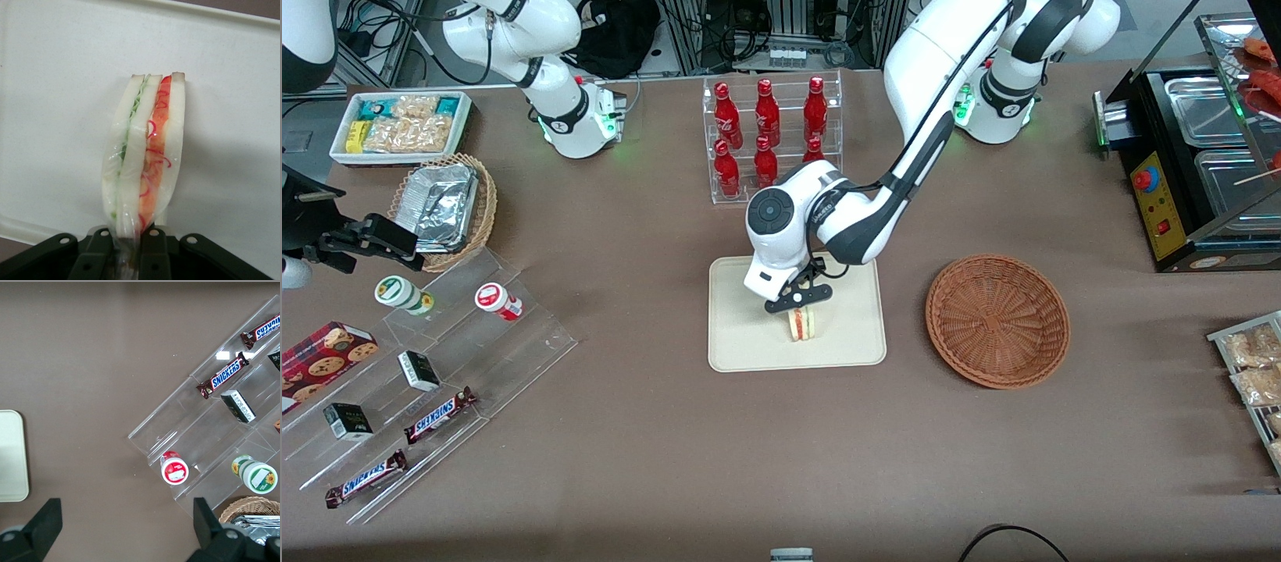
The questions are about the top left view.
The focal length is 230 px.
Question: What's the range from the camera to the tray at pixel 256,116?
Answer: 20.1 cm.

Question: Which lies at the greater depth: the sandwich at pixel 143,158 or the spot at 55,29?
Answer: The spot at 55,29.

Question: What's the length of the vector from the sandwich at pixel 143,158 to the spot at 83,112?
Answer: 10.8 cm.

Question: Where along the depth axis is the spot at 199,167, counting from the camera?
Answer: 21.9 cm.

